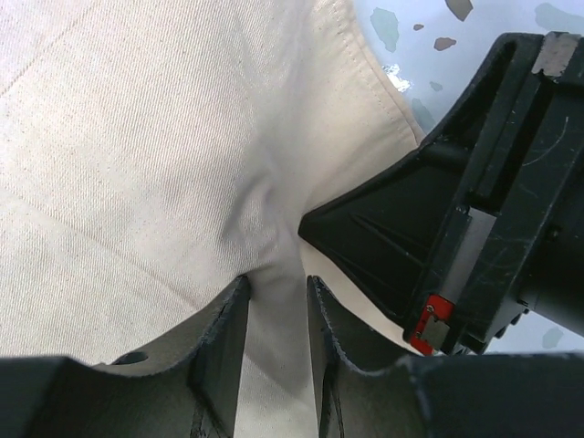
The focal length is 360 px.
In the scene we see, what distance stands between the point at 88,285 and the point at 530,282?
15.4cm

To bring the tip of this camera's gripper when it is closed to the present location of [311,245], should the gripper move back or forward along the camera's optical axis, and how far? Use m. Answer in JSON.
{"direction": "forward", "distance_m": 0.030}

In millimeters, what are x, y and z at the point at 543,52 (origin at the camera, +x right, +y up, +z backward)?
(61, 42, -88)

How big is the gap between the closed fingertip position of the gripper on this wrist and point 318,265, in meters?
0.039

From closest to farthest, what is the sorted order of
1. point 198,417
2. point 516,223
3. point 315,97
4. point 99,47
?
point 198,417, point 516,223, point 99,47, point 315,97

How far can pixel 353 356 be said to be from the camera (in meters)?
0.069

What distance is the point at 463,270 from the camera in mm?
104

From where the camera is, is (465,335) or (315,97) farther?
(315,97)

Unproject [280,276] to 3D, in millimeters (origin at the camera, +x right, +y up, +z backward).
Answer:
(-7, -23, -150)

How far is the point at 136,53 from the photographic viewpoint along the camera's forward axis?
11.5 centimetres

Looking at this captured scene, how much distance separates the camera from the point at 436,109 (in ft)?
0.604

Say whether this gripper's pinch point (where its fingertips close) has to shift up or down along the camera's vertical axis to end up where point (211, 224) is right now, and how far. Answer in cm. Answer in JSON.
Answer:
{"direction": "up", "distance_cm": 2.3}

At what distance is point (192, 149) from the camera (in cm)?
12.5

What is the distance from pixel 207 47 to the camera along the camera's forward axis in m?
0.121

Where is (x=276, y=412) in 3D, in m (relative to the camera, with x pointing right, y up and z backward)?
(-0.009, -0.081, -0.150)

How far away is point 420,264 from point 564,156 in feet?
0.201

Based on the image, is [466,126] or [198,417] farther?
[466,126]

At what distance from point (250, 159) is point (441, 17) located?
0.126 metres

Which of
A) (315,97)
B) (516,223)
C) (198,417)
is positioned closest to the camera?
(198,417)

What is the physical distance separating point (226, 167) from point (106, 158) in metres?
0.041

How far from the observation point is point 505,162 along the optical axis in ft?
0.334

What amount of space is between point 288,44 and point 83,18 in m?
0.073

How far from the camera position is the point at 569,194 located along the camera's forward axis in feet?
0.300

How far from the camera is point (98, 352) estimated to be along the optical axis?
0.475 feet

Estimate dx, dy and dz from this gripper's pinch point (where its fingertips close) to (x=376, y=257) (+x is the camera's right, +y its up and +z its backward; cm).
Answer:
(4.1, 0.9, -0.2)

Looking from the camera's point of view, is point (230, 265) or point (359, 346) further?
point (230, 265)

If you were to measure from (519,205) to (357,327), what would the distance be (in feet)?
0.172
